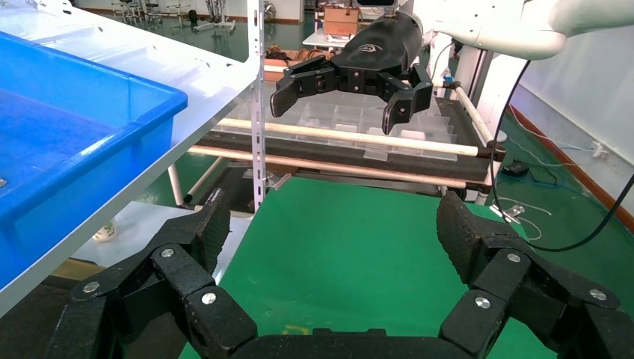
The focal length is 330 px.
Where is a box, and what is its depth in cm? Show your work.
Location: (339, 18)
Endpoints: (324, 21), (357, 22)
Size in pixels = √((357 - 324)² + (22 - 21)²) = 33 px
True size ≈ 35.4 cm
Distance from the camera = focal length × true size / size in pixels = 330 × 35.4 / 33 = 354.0 cm
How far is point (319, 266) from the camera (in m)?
0.591
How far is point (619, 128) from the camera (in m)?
2.189
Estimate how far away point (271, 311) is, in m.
0.512
